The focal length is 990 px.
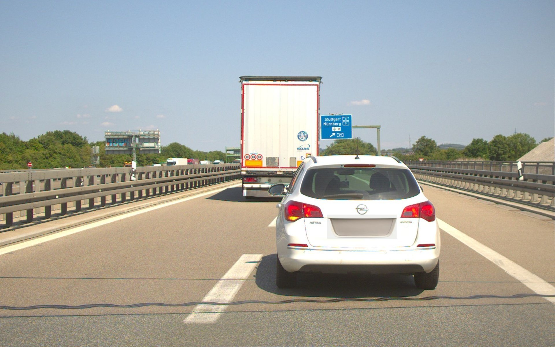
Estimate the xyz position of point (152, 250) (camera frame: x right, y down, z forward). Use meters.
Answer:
(-1.91, 1.24, 15.38)

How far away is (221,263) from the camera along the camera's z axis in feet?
44.5

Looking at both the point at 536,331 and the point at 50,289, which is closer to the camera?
the point at 536,331

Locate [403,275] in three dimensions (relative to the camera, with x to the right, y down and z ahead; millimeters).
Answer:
(1207, 986, 9352)

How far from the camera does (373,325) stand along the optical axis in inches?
348

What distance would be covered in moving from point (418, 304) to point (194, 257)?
5.29 metres

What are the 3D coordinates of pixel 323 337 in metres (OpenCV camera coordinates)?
(0.40, 1.38, 8.18)

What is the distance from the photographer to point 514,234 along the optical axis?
18.6 meters

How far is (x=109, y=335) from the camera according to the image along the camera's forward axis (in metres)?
8.33

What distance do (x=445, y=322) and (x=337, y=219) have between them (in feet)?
4.64

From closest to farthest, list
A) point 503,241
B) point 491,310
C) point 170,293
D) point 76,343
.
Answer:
point 76,343 < point 491,310 < point 170,293 < point 503,241

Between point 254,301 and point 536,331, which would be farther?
point 254,301

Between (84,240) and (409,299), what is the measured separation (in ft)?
26.8

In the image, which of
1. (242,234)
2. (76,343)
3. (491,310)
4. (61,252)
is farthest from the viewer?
(242,234)

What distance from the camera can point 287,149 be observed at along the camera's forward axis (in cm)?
3149

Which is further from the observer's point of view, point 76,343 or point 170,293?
point 170,293

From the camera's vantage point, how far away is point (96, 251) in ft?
49.8

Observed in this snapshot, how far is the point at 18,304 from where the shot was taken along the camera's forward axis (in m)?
9.95

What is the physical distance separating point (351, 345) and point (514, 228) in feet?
43.2

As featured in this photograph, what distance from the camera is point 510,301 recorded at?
10.3 metres

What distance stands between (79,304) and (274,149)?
71.1 feet

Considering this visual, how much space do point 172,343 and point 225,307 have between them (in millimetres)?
1907

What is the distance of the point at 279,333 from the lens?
27.3 ft
